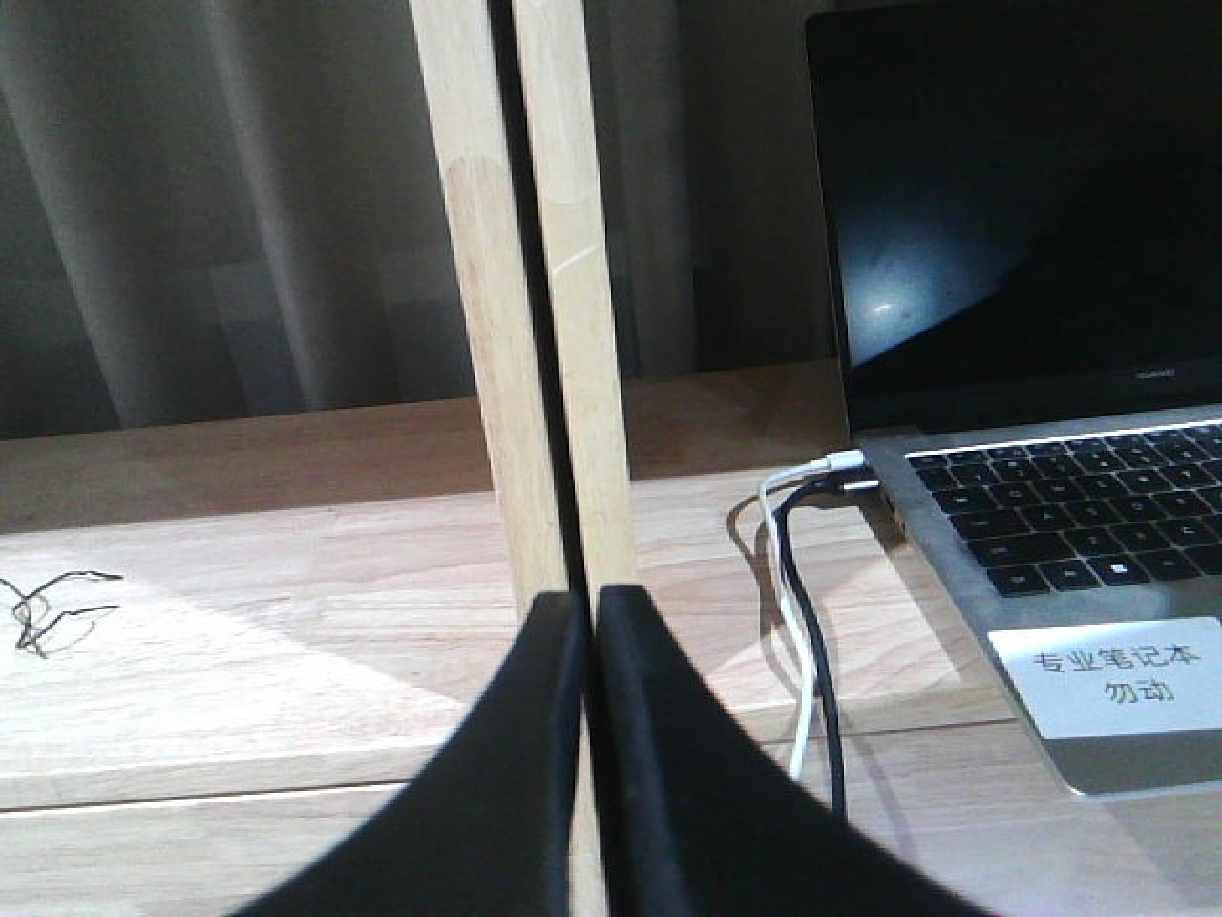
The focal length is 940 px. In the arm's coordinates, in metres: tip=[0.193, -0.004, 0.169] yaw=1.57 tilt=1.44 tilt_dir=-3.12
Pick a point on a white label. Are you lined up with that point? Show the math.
White label: pixel (1119, 679)
Spot straight below the gripper: below the image
Offset right in the image ≈ 0.158 m
Offset up in the image ≈ 0.139 m
Image right, in the arm's axes = (cos(yaw), sin(yaw)) = (cos(1.57), sin(1.57)) = (0.001, 1.000)
Image up, in the arm's axes = (-sin(yaw), cos(yaw)) = (-1.000, 0.001)
Move = offset right × image right + offset up × image up = 0.158 × (0.001, 1.000) + 0.139 × (-1.000, 0.001) = (-0.139, 0.158) m
New position = tip + move = (0.193, -0.004) + (-0.139, 0.158) = (0.054, 0.154) m
Length of the move = √((-0.139)² + 0.158²) = 0.210 m
Lined up (within 0.02 m)? 0.210 ≥ 0.02, so no
